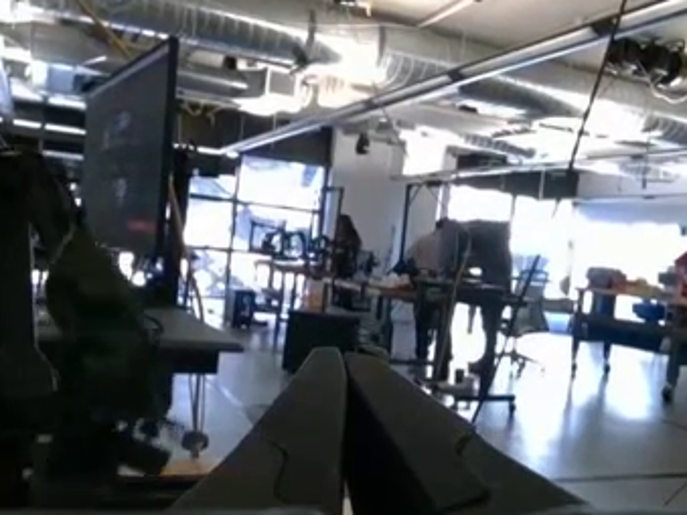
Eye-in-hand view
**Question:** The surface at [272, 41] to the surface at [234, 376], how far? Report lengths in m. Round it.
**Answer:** 2.4m

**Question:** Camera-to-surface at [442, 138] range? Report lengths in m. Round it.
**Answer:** 5.7m

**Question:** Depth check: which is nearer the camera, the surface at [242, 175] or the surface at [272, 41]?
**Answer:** the surface at [272, 41]

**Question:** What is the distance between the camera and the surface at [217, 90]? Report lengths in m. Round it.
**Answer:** 5.5m

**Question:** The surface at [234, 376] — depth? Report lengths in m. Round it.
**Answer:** 4.9m

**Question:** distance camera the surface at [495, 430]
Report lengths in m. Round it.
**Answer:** 4.4m

